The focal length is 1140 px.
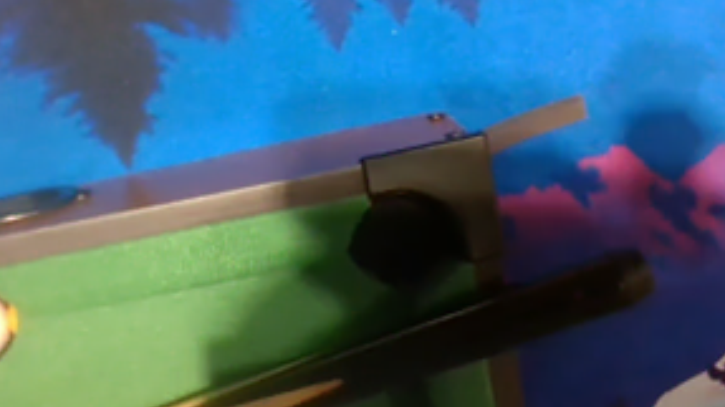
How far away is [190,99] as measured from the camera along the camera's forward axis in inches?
16.21

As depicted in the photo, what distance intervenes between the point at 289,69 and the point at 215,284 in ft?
0.293

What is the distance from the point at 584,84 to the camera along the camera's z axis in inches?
16.65

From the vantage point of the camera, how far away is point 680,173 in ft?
1.420

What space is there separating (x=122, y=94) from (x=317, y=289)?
0.105 m

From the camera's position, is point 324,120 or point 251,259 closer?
point 251,259

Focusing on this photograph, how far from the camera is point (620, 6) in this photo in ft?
1.373

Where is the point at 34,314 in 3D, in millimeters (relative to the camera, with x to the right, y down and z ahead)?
(-105, 36, 359)

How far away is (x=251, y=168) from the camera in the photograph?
1.256 ft

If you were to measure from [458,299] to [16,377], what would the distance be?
0.489 feet

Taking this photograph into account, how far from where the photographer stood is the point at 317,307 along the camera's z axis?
1.229 ft

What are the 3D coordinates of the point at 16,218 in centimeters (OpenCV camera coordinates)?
(-11.4, 0.5, 36.8)

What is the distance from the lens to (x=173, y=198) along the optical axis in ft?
1.166

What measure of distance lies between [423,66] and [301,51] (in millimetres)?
44

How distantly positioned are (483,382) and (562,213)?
0.307 ft

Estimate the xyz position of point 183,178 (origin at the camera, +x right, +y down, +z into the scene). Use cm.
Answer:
(-6.1, -0.9, 38.7)

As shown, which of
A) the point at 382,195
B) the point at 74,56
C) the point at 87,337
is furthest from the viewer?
the point at 74,56

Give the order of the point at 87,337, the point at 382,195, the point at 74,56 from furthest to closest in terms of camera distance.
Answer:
the point at 74,56
the point at 87,337
the point at 382,195

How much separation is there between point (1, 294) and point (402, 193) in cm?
12.9

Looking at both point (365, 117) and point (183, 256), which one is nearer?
point (183, 256)

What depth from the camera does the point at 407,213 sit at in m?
0.356

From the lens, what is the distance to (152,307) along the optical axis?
1.225ft

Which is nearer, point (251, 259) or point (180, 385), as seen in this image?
point (251, 259)
